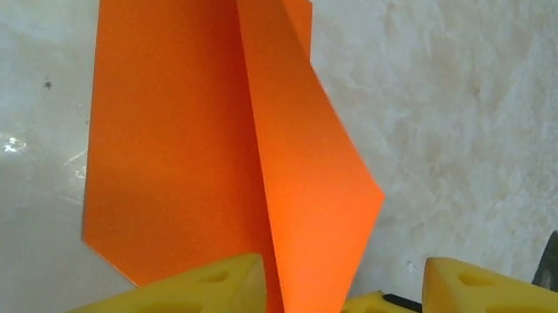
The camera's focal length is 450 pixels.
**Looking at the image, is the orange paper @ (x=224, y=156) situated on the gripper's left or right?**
Confirmed: left.

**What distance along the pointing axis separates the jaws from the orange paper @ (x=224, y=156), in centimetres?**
About 8.4 cm along the axis.

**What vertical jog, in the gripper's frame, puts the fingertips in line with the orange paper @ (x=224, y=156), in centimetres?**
Go 2.1 cm down.

